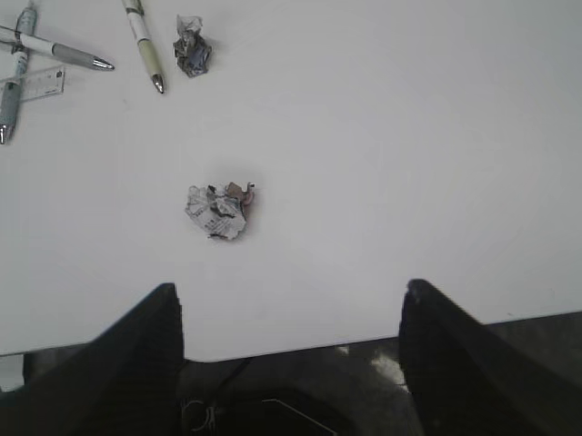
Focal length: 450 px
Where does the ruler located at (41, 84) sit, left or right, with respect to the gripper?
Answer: left
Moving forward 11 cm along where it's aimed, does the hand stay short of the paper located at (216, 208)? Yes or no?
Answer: yes
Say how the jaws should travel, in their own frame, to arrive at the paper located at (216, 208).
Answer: 47 mm left, then 61 mm down, then 184 mm forward
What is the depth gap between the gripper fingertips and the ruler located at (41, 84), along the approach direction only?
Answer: 300 mm
